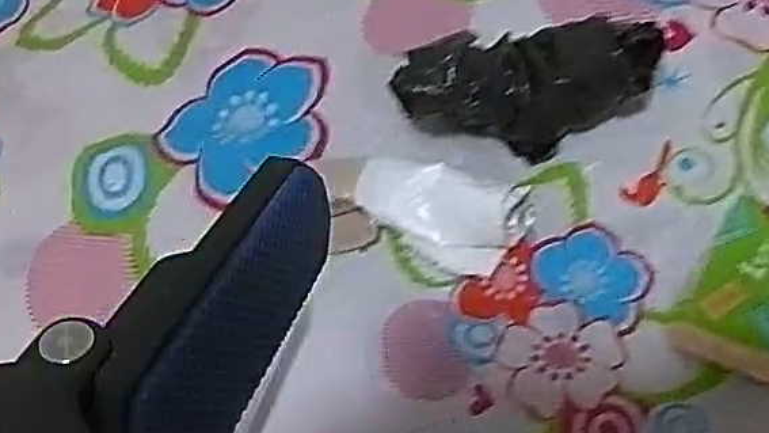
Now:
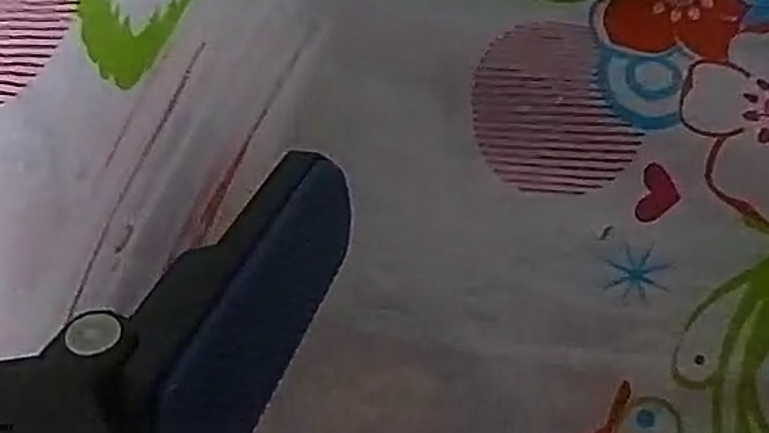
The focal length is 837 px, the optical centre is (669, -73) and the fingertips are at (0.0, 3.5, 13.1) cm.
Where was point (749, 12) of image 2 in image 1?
[543, 294]
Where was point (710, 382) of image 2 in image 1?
out of view
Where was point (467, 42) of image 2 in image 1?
[378, 312]
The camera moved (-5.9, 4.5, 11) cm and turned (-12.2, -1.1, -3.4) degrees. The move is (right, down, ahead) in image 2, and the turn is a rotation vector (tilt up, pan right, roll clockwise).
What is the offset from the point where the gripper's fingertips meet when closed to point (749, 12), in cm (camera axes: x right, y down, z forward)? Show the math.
Match in image 1: (543, 294)
Lens distortion: too large to triangulate
Depth by eye ≈ 17.0 cm
Right of the camera = (x - centre x) × depth / focal length = (749 - 669) × 17.0 / 837 = 1.6 cm
Down from the camera = (y - centre y) × depth / focal length = (12 - (-73)) × 17.0 / 837 = 1.7 cm
Offset = (right, down, depth) - fingertips = (1.6, 1.7, 17.0) - (0.0, 3.5, 13.1) = (1.6, -1.8, 3.9) cm
Between the fingers? no
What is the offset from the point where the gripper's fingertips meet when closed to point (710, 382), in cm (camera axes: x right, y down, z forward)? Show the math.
Match in image 1: out of view, so can't triangulate
Depth by eye ≈ 12.1 cm
Right of the camera ≈ 0.7 cm
Down from the camera ≈ 7.3 cm
Offset = (right, down, depth) - fingertips = (0.7, 7.3, 12.1) - (0.0, 3.5, 13.1) = (0.7, 3.8, -1.0) cm
Between the fingers? no
